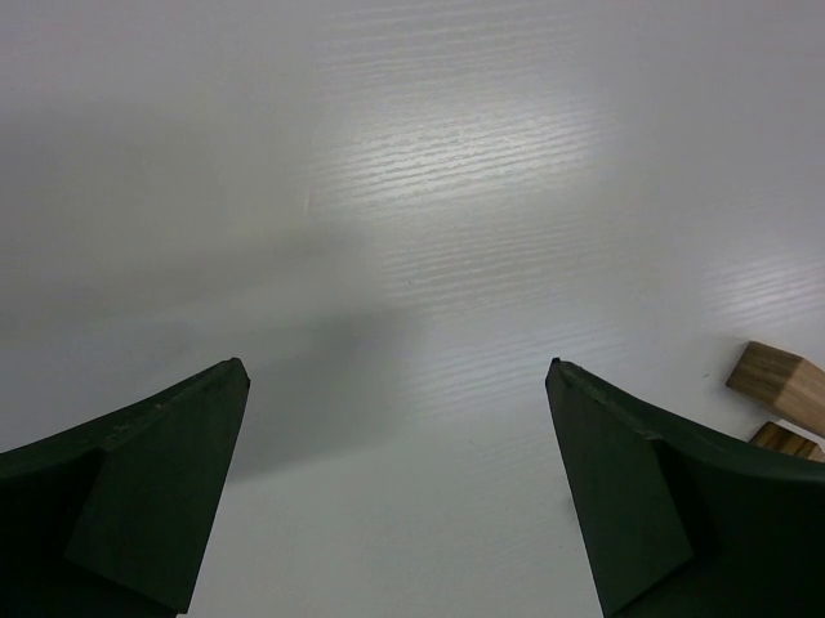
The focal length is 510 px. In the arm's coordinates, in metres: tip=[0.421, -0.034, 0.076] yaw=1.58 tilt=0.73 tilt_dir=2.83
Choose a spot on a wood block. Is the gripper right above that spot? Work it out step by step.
Wood block: at (777, 379)
Going straight down, the gripper lands at: (357, 324)
Offset right in the image ~ 0.216 m
Offset up in the image ~ -0.040 m
Image right, in the arm's axes = (cos(yaw), sin(yaw)) = (cos(1.58), sin(1.58)) = (-0.009, 1.000)
Image up, in the arm's axes = (-sin(yaw), cos(yaw)) = (-1.000, -0.009)
Move = offset right * image right + offset up * image up = 0.216 * (-0.009, 1.000) + (-0.040) * (-1.000, -0.009) = (0.038, 0.216) m
Target = tip + move = (0.421, -0.034) + (0.038, 0.216) = (0.459, 0.182) m
Length of the move = sqrt(0.038**2 + 0.216**2) = 0.219 m
Lined up (within 0.02 m)? 0.219 >= 0.02, so no
